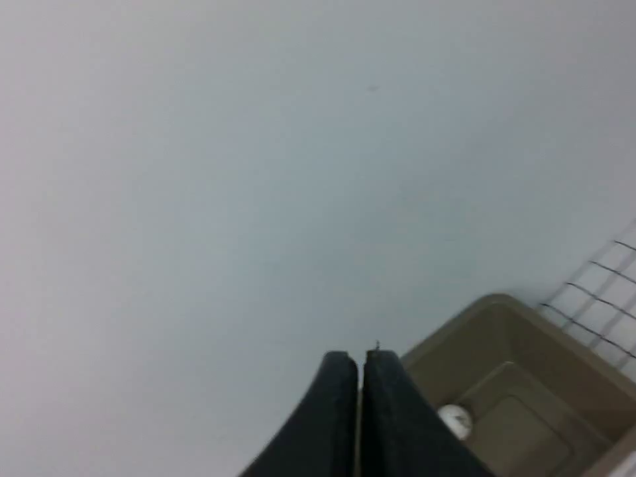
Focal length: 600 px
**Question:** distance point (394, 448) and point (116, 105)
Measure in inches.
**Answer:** 13.0in.

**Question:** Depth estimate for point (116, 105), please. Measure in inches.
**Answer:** 14.4in.

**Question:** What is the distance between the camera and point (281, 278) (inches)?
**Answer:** 20.0in.

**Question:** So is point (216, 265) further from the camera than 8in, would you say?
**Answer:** Yep.

